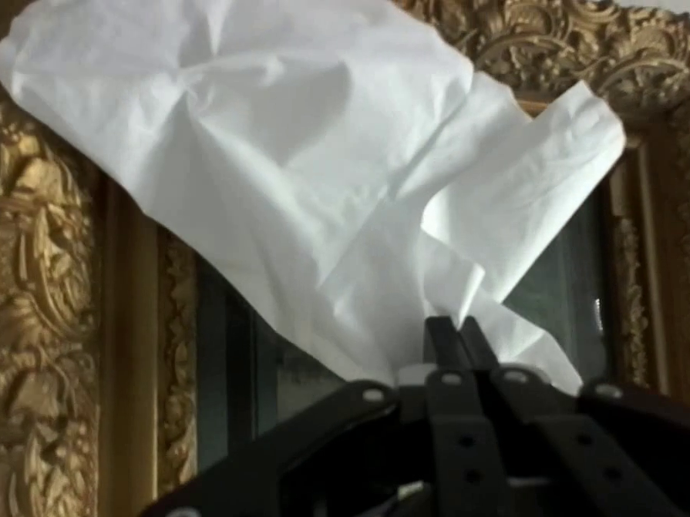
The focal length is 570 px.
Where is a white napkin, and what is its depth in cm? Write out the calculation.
Pixel: (297, 128)
Edge pixels: (56, 132), (562, 225)
Apparent span = sqrt((562 - 56)^2 + (225 - 132)^2) = 514 px
True span: about 14.5 cm
Depth = focal length * true span / apparent span = 570 * 14.5 / 514 = 16.1 cm
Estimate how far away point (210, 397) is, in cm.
19.8
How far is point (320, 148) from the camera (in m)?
0.158
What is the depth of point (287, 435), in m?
0.105
